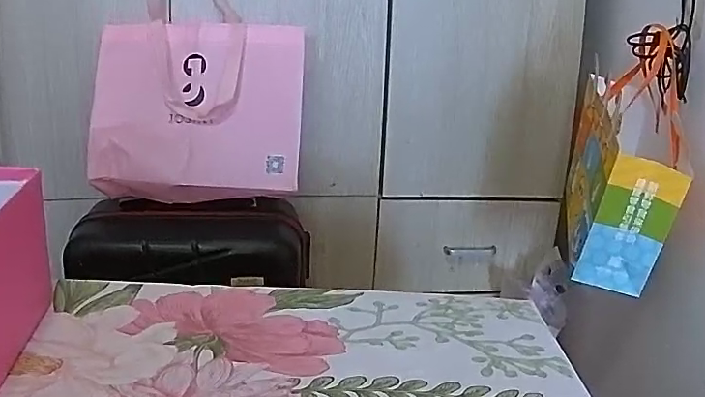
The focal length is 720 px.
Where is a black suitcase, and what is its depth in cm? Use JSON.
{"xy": [140, 242], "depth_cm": 101.5}
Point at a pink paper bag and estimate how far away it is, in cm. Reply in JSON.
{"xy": [194, 115], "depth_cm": 102.4}
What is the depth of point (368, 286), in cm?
131.4
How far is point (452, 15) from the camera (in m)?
1.10
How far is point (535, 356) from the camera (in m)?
0.51
